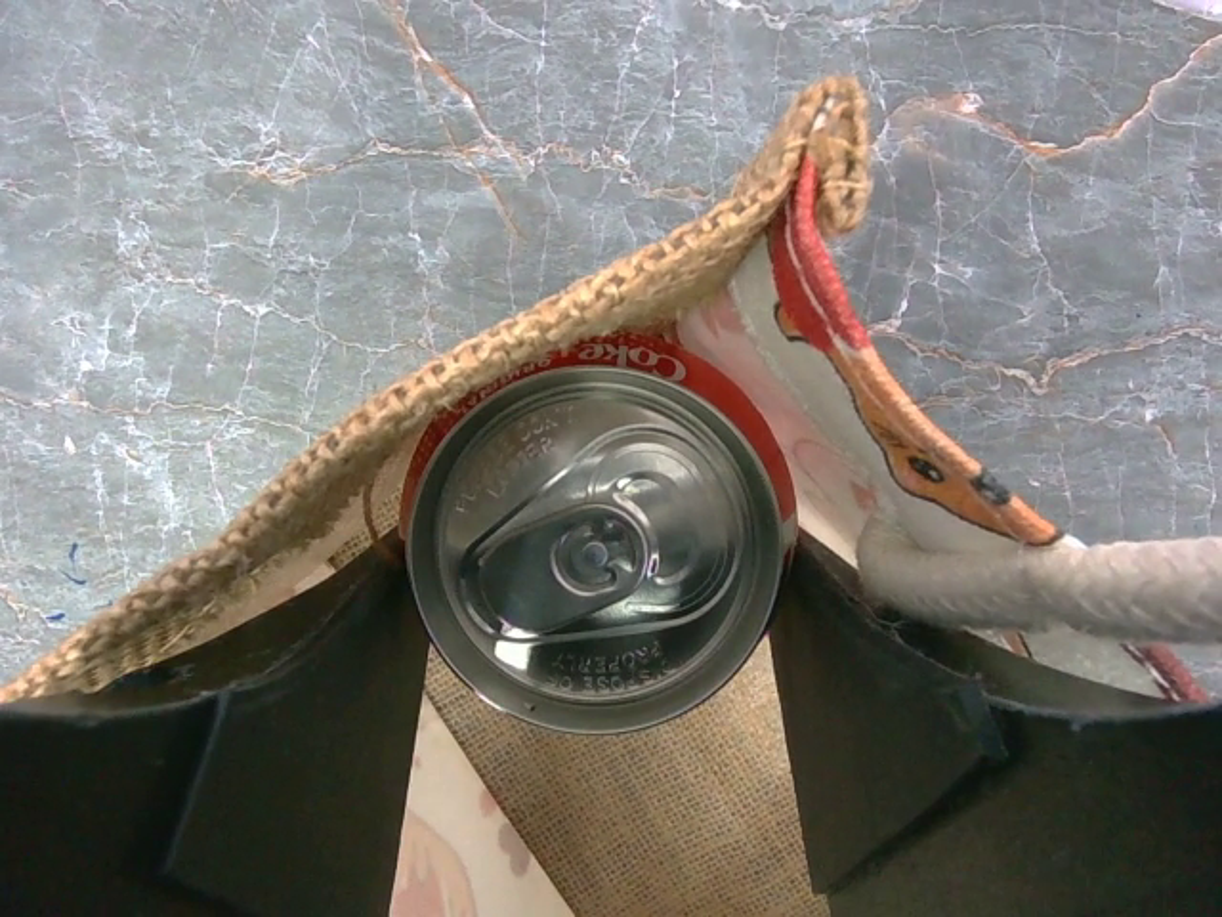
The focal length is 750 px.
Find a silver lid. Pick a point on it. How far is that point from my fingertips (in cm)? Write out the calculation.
Where the fingertips would meet: pixel (601, 545), depth ~ 14.9 cm
Silver lid: pixel (596, 539), depth ~ 11.4 cm
Ahead = object depth - fingertip depth = 11.4 - 14.9 = -3.5 cm
Right of the fingertips ~ 0.0 cm
Down from the fingertips ~ -0.5 cm
Straight-line distance = sqrt(ahead**2 + right**2 + down**2) = sqrt((-3.5)**2 + 0.0**2 + (-0.5)**2) = 3.5 cm
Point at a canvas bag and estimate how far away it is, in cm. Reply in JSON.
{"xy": [728, 782], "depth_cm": 22.8}
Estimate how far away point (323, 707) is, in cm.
8.6
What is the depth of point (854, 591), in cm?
10.6
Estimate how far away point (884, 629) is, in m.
0.090
